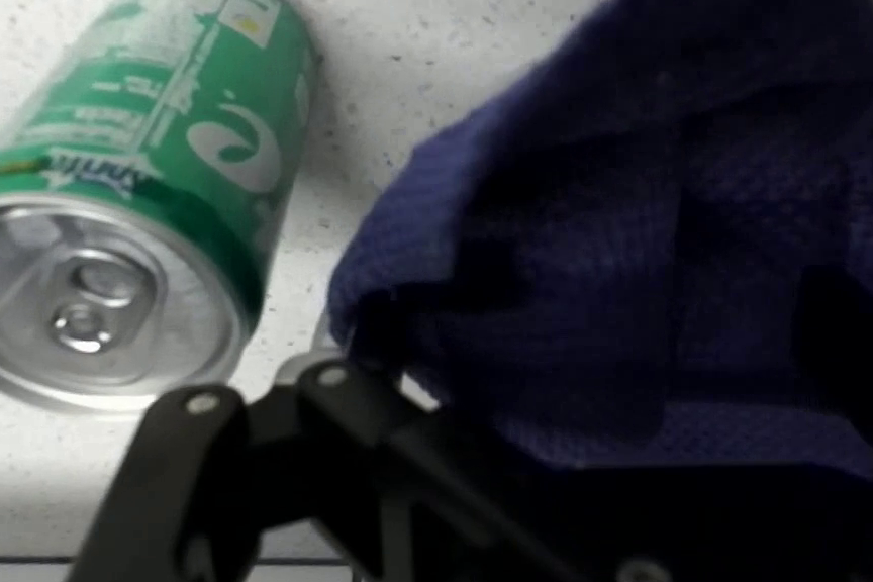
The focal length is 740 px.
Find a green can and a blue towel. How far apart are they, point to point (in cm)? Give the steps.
Green can: pixel (132, 155), depth ≈ 12.1 cm
Blue towel: pixel (748, 185), depth ≈ 15.4 cm
Gap in the image plane ≈ 11.3 cm
Depth gap = 15.4 - 12.1 = 3.3 cm
Total distance = √(gap in the image plane² + depth gap²) = √(11.3² + 3.3²) = 11.8 cm
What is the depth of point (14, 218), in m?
0.116
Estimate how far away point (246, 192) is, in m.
0.135
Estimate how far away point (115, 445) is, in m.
0.315
